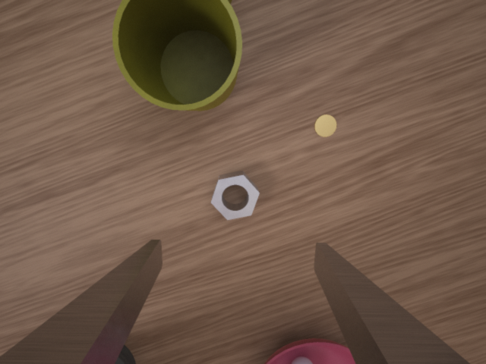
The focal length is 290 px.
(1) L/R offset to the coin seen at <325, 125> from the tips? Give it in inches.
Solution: right: 3.1
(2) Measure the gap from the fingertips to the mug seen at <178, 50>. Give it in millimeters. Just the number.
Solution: 192
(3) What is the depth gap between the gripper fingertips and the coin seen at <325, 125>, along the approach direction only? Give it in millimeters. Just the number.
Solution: 157
